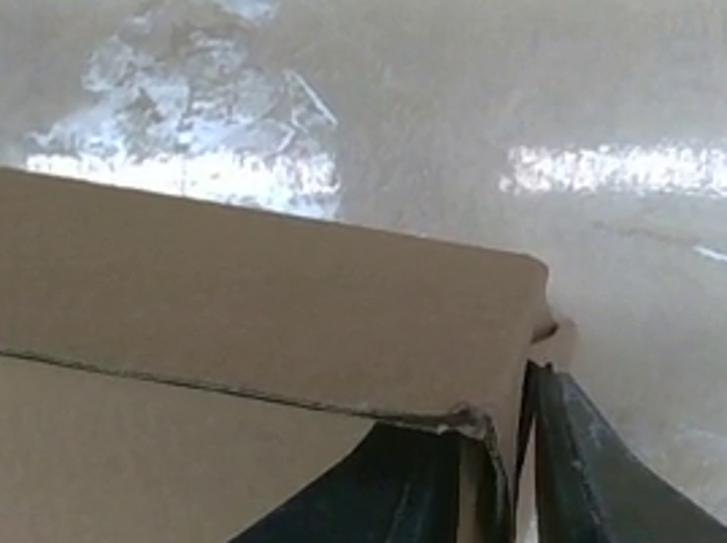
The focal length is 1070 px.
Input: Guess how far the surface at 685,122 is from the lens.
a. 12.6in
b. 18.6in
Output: a
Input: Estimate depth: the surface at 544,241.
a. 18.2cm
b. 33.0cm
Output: b
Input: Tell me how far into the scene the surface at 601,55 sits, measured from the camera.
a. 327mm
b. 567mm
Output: a
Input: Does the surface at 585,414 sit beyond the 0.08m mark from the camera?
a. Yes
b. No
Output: a
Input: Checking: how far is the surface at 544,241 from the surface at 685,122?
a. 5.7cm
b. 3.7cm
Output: a
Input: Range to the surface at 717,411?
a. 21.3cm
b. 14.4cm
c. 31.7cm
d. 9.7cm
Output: c
